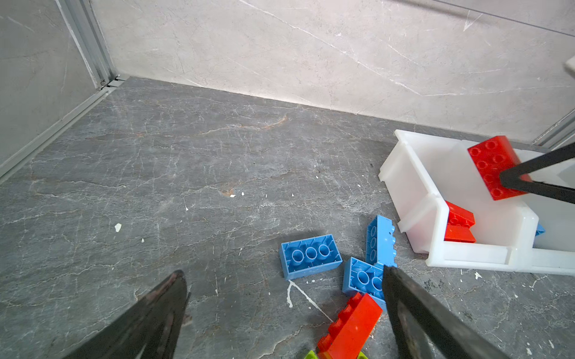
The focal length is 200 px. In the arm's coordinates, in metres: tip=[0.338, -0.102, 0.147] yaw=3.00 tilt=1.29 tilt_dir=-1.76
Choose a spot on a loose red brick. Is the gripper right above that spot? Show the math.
Loose red brick: at (351, 326)
Where the gripper would land: (259, 343)
Gap right in the picture: about 0.077 m
Gap up in the picture: about 0.008 m
Picture right, in the arm's axes = (cos(yaw), sin(yaw)) = (cos(3.00), sin(3.00)) = (-0.990, 0.141)
Picture up, in the arm's axes = (-sin(yaw), cos(yaw)) = (-0.141, -0.990)
Move = gap right * picture right + gap up * picture up = 0.077 * (-0.990, 0.141) + 0.008 * (-0.141, -0.990) = (-0.077, 0.003) m
Goal = tip + move = (0.338, -0.102) + (-0.077, 0.003) = (0.261, -0.099) m
Length of the move = sqrt((-0.077)^2 + 0.003^2) = 0.077 m
Lined up (within 0.02 m)? 0.077 >= 0.02, so no
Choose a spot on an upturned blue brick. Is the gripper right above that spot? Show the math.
Upturned blue brick: at (311, 256)
Where the gripper would land: (259, 343)
Gap right in the picture: about 0.050 m
Gap up in the picture: about 0.072 m
Picture right, in the arm's axes = (cos(yaw), sin(yaw)) = (cos(3.00), sin(3.00)) = (-0.990, 0.141)
Picture up, in the arm's axes = (-sin(yaw), cos(yaw)) = (-0.141, -0.990)
Move = gap right * picture right + gap up * picture up = 0.050 * (-0.990, 0.141) + 0.072 * (-0.141, -0.990) = (-0.060, -0.064) m
Goal = tip + move = (0.338, -0.102) + (-0.060, -0.064) = (0.278, -0.166) m
Length of the move = sqrt((-0.060)^2 + (-0.064)^2) = 0.088 m
Lined up (within 0.02 m)? 0.088 >= 0.02, so no
